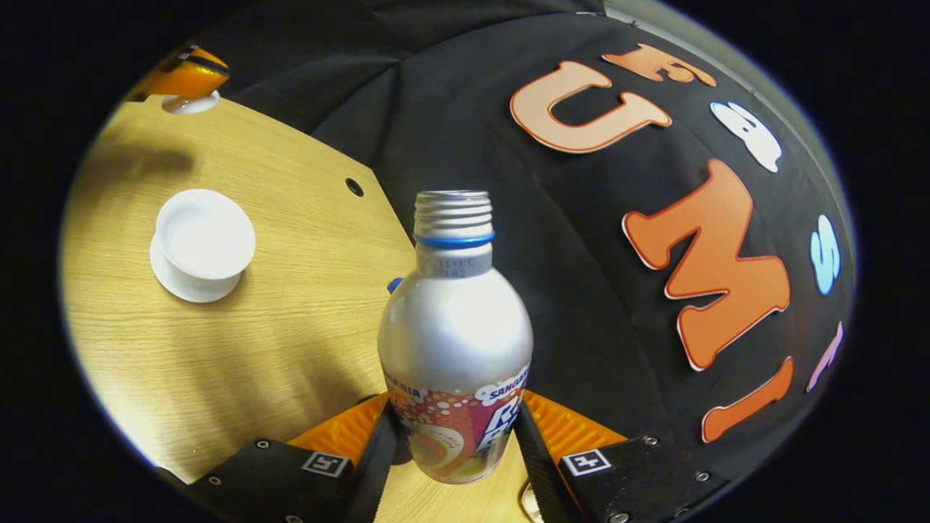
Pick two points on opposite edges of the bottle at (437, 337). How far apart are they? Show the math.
Actual size: about 5.7 cm
Edges: (378, 337), (532, 337)
Apparent size = 532 - 378 = 154 px
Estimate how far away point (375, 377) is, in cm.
28.6
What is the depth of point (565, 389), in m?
0.414
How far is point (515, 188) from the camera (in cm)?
43.8
